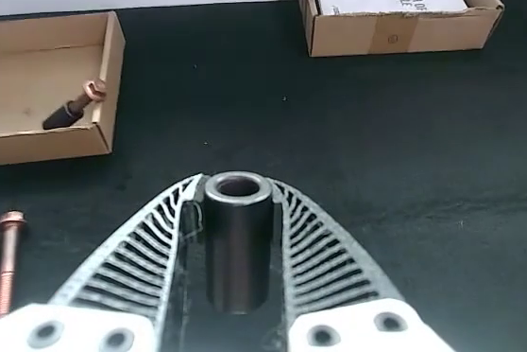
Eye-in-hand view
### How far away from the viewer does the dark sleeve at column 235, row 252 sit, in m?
0.118

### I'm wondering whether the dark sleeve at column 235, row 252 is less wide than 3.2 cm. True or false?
true

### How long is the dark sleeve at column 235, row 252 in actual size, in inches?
1.6

